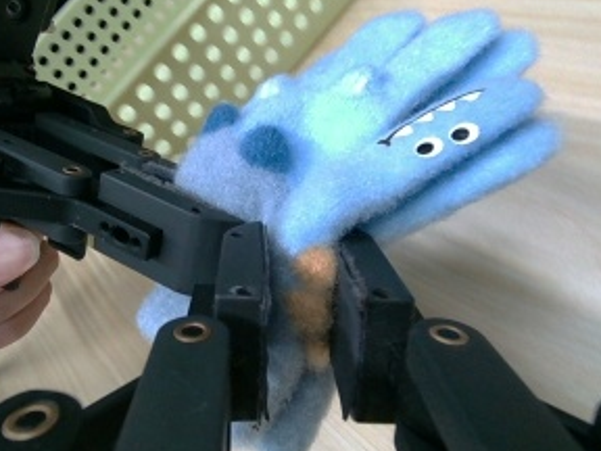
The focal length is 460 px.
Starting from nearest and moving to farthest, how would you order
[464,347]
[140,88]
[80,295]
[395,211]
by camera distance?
[464,347], [395,211], [140,88], [80,295]

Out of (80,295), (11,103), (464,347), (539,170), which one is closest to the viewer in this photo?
(464,347)

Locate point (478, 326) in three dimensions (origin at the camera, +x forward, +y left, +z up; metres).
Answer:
(0.173, -0.064, -0.037)

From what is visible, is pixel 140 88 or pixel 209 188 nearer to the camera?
pixel 209 188

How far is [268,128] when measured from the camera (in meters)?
0.11

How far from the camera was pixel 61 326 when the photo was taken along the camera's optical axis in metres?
0.28

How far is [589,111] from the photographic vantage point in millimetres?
198

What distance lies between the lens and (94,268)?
30.0 cm

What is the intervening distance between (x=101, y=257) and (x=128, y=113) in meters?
0.12

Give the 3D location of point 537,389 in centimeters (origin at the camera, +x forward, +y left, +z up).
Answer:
(15.6, -7.6, -5.3)

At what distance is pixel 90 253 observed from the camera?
0.31 m

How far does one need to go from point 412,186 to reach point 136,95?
0.19 m

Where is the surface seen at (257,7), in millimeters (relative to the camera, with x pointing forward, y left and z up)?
(265, 26, 129)

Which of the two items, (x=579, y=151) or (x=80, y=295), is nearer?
(x=579, y=151)

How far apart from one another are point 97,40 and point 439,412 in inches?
16.95

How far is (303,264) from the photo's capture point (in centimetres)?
9.4

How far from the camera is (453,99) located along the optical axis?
0.320 feet

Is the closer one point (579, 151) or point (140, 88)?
point (579, 151)

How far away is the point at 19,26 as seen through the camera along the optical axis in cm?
15.6

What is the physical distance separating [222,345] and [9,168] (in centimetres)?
9.1

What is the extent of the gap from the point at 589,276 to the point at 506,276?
2.5cm

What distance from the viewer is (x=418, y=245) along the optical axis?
20.2 cm

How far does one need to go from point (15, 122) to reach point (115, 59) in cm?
29.3
